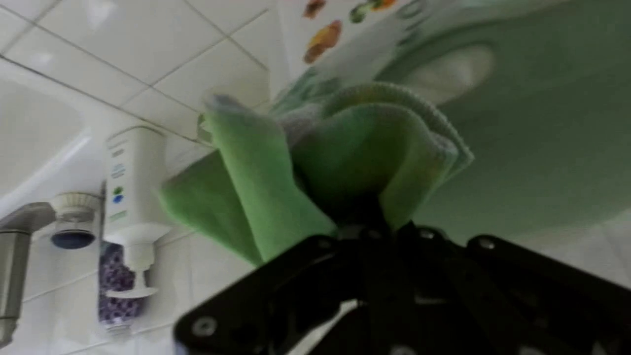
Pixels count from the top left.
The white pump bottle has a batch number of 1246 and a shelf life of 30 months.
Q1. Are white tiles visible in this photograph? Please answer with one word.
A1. Yes

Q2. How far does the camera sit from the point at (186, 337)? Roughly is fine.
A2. 8 centimetres

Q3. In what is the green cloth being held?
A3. In the black gripper

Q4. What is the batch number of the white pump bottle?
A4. 1246

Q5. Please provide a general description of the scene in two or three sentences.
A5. A black gripper holds a folded green cloth in what appears to be a tiled washing area. A white pump bottle and a metallic fixture are visible on the left, and the view appears to be upside down. A large, pale green, smooth object fills much of the right side.

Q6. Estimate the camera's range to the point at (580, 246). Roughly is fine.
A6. 29 centimetres

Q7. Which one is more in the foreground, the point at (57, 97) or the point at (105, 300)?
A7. the point at (57, 97)

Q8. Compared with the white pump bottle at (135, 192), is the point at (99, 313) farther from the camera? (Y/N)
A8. Y

